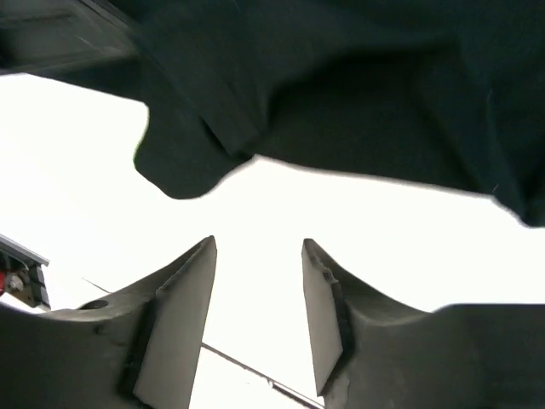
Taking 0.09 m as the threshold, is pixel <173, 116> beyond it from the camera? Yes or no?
Yes
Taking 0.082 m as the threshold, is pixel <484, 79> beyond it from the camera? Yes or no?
Yes
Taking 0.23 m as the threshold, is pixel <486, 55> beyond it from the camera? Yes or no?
No
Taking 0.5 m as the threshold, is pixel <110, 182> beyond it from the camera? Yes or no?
No
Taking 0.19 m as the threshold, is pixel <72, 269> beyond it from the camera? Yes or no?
Yes
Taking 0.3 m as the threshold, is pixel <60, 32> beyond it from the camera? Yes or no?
No
